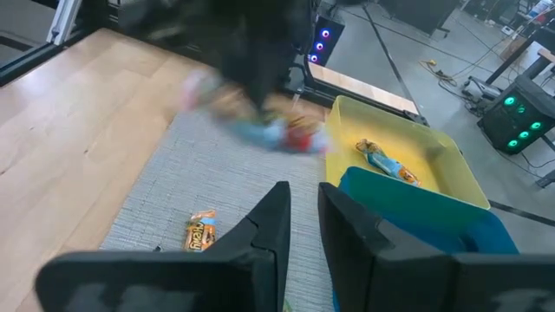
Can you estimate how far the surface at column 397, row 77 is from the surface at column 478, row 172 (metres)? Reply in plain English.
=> The surface at column 397, row 77 lies at a distance from the surface at column 478, row 172 of about 1.383 metres.
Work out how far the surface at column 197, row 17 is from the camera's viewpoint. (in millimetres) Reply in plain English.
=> The distance between the lens and the surface at column 197, row 17 is 181 millimetres.
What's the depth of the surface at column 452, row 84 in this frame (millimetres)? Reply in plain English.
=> The range from the camera to the surface at column 452, row 84 is 3704 millimetres.
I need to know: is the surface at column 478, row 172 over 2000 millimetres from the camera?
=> Yes
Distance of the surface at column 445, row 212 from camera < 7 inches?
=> No
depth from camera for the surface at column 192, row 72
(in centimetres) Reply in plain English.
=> Along the camera's viewing axis, the surface at column 192, row 72 is 53.2 centimetres out.
